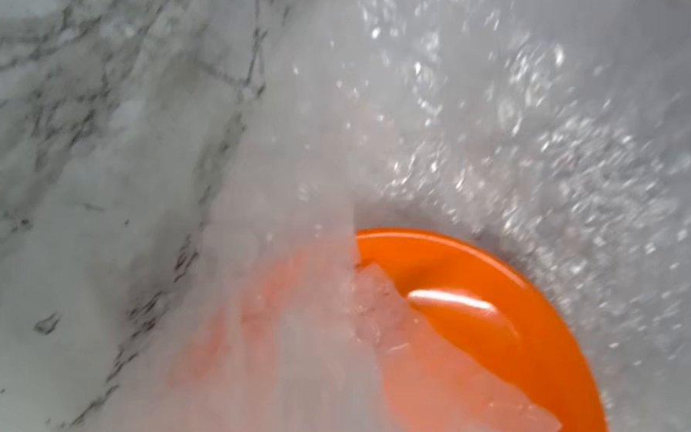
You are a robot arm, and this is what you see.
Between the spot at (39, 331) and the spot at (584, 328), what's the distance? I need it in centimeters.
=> ~19.0 centimeters
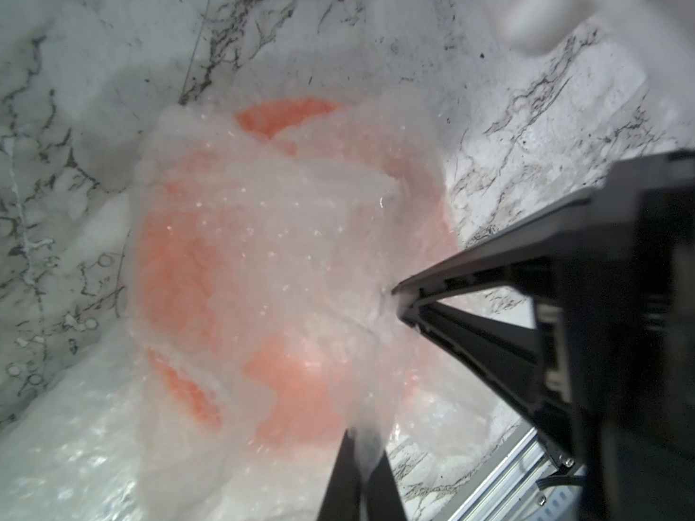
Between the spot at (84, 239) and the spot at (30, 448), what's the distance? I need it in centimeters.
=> ~9.7 centimeters
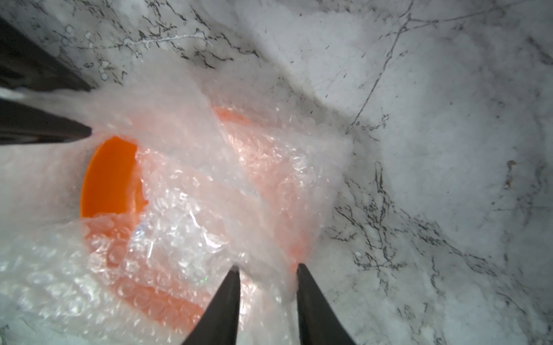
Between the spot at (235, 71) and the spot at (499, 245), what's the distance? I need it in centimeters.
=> ~22.4 centimeters
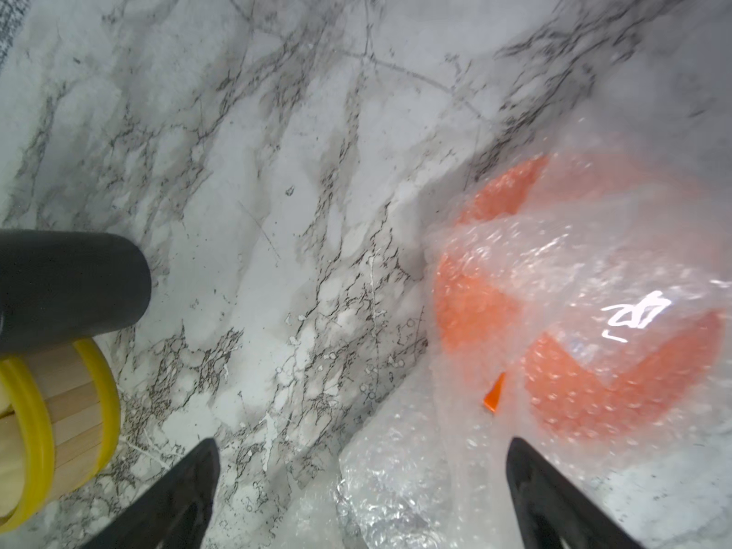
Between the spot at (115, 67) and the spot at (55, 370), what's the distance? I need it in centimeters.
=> ~21.8 centimeters
